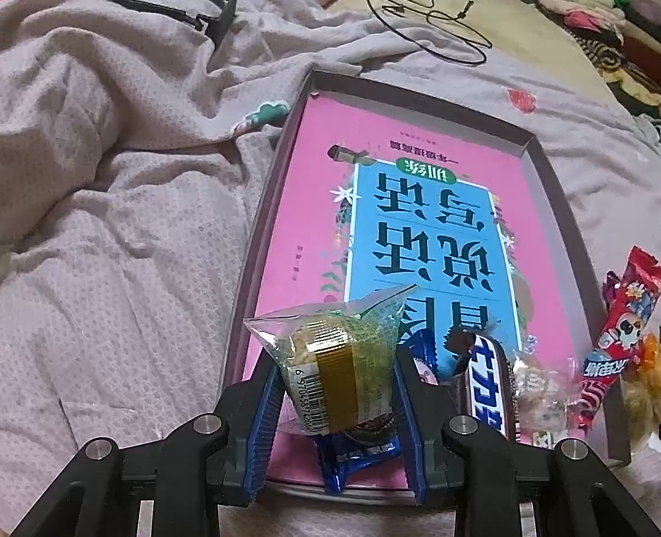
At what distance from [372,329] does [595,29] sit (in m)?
1.786

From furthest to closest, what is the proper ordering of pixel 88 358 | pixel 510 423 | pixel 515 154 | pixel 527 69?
pixel 527 69 > pixel 515 154 > pixel 88 358 > pixel 510 423

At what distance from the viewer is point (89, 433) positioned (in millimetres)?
146

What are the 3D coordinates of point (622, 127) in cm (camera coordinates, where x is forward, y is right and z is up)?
(50.5, 55.6, 26.5)

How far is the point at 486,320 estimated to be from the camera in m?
0.214

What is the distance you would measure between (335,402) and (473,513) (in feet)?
0.184

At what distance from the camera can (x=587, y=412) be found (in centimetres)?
17.4

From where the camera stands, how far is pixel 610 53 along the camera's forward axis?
1044mm

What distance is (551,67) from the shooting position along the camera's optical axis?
24.75 inches

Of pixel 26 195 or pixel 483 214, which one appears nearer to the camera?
pixel 26 195

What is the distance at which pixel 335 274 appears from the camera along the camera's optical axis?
0.697 ft

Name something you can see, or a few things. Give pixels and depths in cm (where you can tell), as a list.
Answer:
- cable (426, 21)
- shallow box lid (553, 186): 27.6 cm
- clear-wrapped green pastry (336, 358)
- dark chocolate bar (489, 382): 14.6 cm
- red pack (628, 322): 16.2 cm
- blue cookie pack (360, 451): 13.8 cm

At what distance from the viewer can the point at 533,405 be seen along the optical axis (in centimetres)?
16.1

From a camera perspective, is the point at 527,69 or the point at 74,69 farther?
the point at 527,69

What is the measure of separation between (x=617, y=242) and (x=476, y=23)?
68.7 cm

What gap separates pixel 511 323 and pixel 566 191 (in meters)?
0.188

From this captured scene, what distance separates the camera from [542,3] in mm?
1265

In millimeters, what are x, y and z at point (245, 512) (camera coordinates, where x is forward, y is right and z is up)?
(128, -36, -102)
